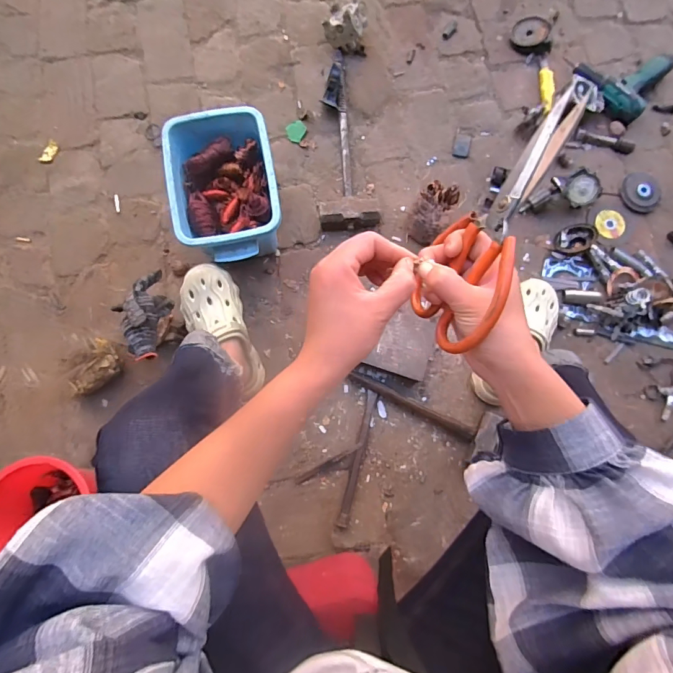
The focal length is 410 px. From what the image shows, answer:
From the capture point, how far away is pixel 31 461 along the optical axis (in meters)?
0.71

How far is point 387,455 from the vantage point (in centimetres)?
82.1

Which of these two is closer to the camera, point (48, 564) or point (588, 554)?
point (48, 564)

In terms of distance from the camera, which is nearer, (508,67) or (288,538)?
(288,538)

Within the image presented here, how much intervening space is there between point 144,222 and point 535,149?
836 mm

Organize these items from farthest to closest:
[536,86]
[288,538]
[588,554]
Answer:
1. [536,86]
2. [288,538]
3. [588,554]

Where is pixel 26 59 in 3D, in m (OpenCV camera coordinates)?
(-0.711, -0.637, 0.936)

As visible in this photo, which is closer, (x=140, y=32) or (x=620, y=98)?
(x=620, y=98)

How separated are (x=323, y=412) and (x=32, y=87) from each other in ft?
3.25

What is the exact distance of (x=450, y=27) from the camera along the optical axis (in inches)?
36.99

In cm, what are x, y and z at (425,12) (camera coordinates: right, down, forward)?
(20.6, -75.1, 94.5)

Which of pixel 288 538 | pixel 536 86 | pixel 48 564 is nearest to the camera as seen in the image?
pixel 48 564

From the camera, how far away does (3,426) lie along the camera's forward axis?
32.22 inches

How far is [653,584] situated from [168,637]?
0.33m

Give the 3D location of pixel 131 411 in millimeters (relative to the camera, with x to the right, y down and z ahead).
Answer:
(-185, 67, 366)

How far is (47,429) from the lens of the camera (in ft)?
2.72

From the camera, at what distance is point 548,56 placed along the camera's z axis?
90.9 cm

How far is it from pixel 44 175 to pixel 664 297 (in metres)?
1.32

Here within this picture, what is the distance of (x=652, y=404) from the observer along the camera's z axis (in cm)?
81.2

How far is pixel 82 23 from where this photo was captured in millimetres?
937

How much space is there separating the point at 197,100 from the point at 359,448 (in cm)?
85.5

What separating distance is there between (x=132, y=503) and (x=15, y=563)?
70 mm

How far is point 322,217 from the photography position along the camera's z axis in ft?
2.80
